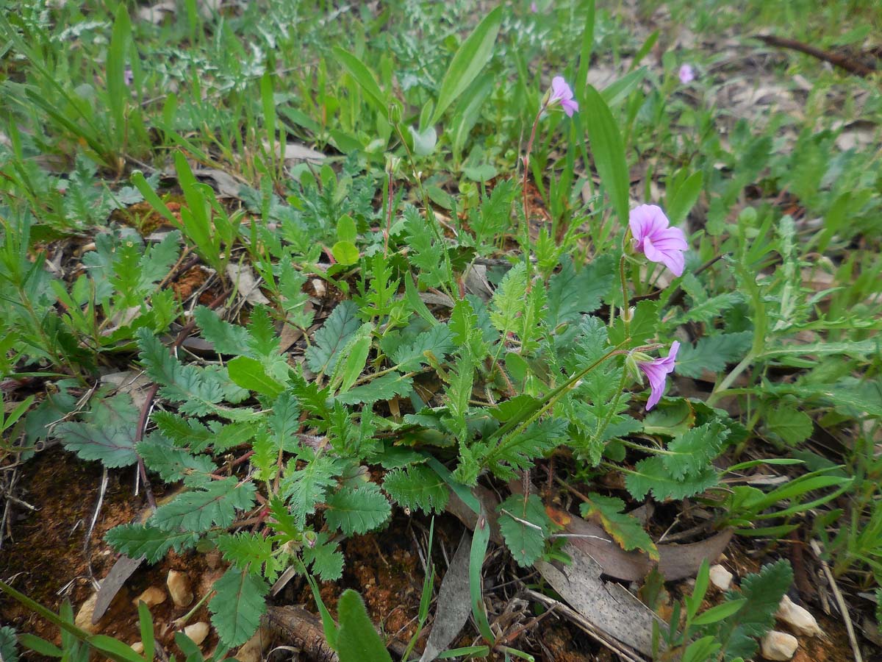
Operator: Roughly how far is the serrated green leaf located at (206, 507) from the green leaf located at (607, 151) in the actual scene?
a) 14.8 centimetres
b) 36.4 centimetres
c) 23.2 centimetres
d) 57.0 centimetres
Robot: c) 23.2 centimetres
Operator: Roughly how far is the pink flower located at (658, 237) from the surface at (662, 148) in the actual scene?
a) 14.6 centimetres
b) 39.2 centimetres
c) 23.9 centimetres
Robot: c) 23.9 centimetres
Operator: Roughly how far is the surface at (22, 549) from the surface at (306, 206) in the actual scene?
a) 10.8 centimetres
b) 17.6 centimetres
c) 6.7 centimetres
Robot: b) 17.6 centimetres
